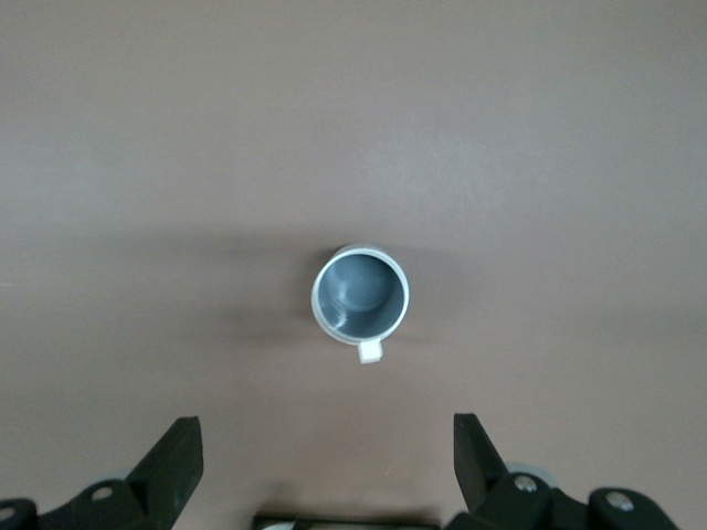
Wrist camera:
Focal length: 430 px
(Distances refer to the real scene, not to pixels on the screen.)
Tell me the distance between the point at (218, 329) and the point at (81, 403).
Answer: I get 7.3 inches.
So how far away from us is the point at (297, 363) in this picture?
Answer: Around 18.7 inches.
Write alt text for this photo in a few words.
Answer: White mug with blue-grey interior between open black gripper jaws
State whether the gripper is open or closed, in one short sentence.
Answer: The gripper is open.
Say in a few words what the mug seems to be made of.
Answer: Glazed ceramic, or something similar
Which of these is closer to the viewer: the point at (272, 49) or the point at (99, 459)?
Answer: The point at (272, 49) is closest.
